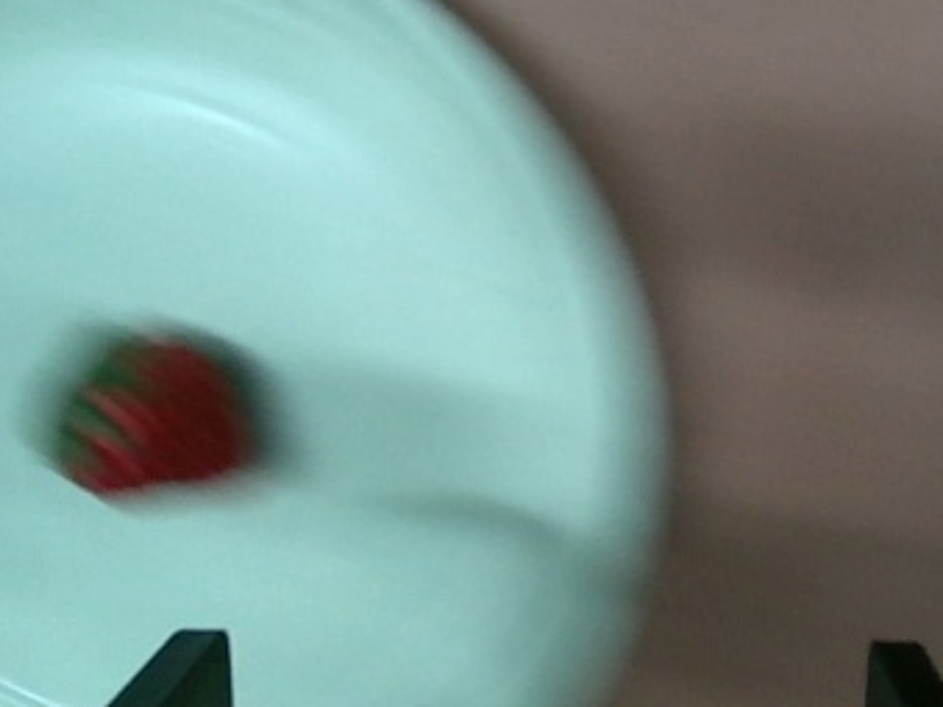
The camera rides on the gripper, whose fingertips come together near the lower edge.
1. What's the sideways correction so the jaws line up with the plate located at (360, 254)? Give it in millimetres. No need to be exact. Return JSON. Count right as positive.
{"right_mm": -37}
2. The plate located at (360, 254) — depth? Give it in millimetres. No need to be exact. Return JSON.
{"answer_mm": 198}
